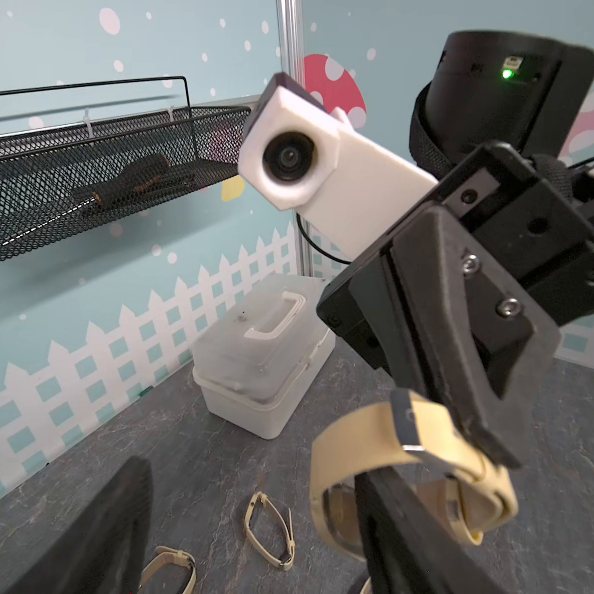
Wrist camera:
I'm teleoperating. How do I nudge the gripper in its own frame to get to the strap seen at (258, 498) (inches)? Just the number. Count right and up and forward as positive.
+0.5, -12.7, +7.8

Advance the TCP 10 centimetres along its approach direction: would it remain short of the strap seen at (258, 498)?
Yes

